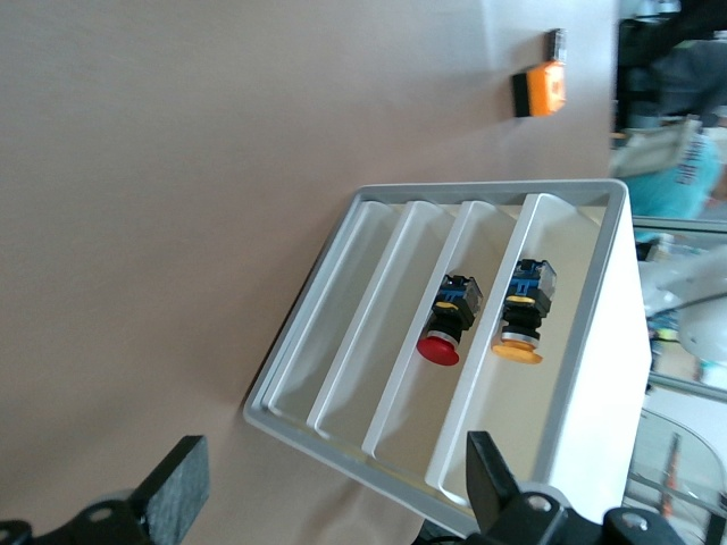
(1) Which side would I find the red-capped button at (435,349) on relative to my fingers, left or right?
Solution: right
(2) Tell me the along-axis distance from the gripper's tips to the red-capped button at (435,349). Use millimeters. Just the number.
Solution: 210
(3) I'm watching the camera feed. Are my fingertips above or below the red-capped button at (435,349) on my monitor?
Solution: below
